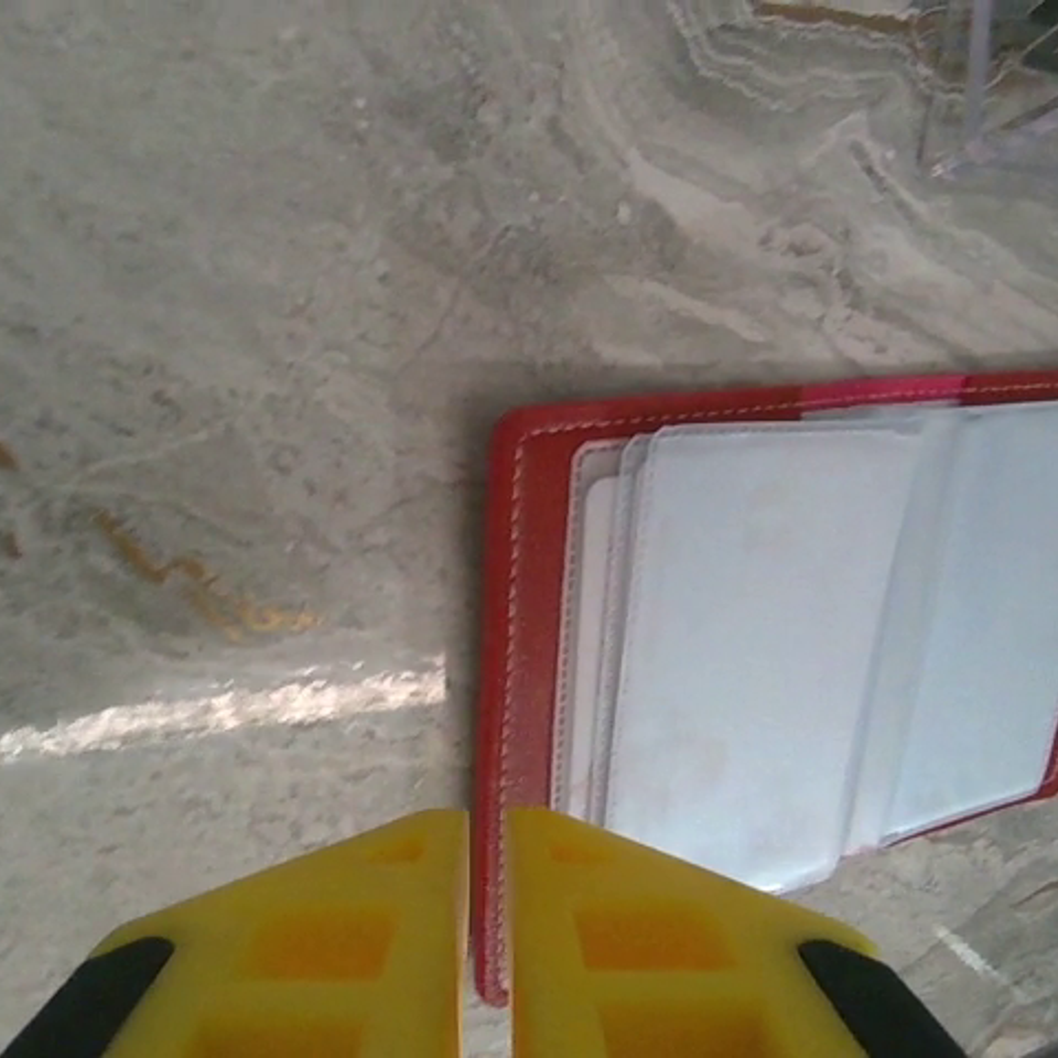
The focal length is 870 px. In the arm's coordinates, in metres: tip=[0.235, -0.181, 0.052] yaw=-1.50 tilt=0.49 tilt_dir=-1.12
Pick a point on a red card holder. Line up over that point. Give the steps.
Red card holder: pixel (538, 441)
Where the gripper would land: (363, 699)
Gap right in the picture: about 0.024 m
Gap up in the picture: about 0.038 m
Picture right, in the arm's axes = (cos(yaw), sin(yaw)) = (cos(-1.50), sin(-1.50)) = (0.071, -0.997)
Picture up, in the arm's axes = (-sin(yaw), cos(yaw)) = (0.997, 0.071)
Move = gap right * picture right + gap up * picture up = 0.024 * (0.071, -0.997) + 0.038 * (0.997, 0.071) = (0.040, -0.021) m
Goal = tip + move = (0.235, -0.181) + (0.040, -0.021) = (0.275, -0.202) m
Length of the move = sqrt(0.040^2 + (-0.021)^2) = 0.045 m
Lined up before the move (within 0.02 m)? 0.045 >= 0.02, so no
